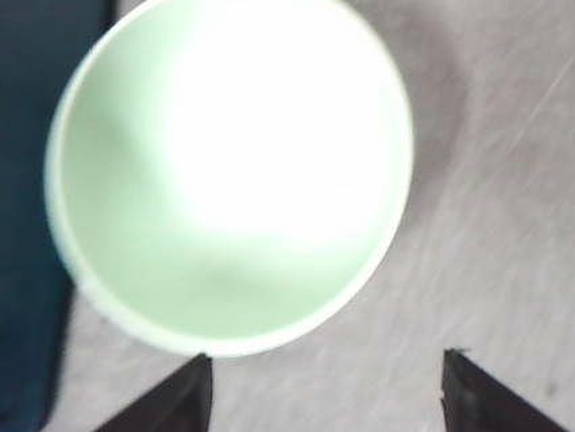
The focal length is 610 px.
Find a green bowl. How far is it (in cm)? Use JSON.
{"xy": [230, 151], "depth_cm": 27.9}
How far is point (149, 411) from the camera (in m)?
0.10
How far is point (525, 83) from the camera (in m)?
0.26
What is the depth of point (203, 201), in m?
0.28
